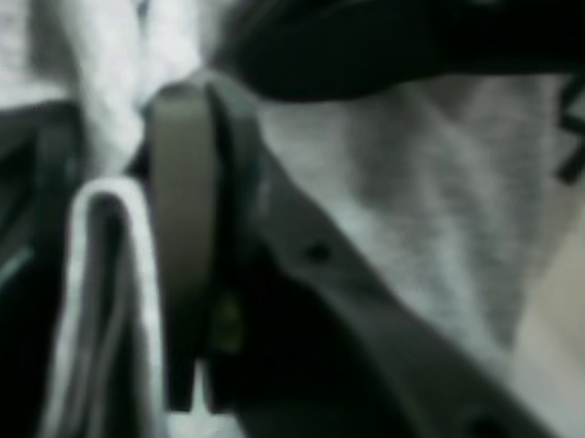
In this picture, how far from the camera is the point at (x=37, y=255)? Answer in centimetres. Roughly 8.5 centimetres from the viewpoint.
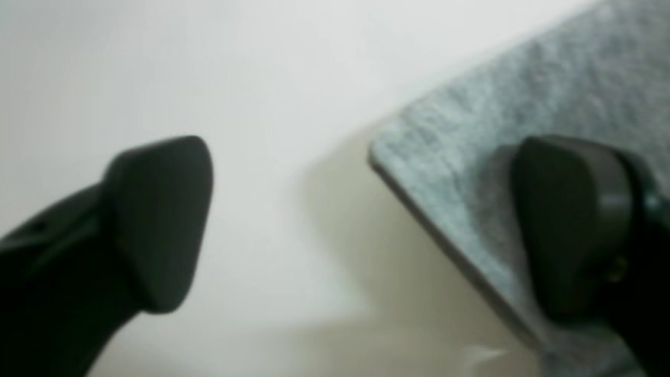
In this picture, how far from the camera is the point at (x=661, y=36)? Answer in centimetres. Roughly 10.5 centimetres from the viewpoint.
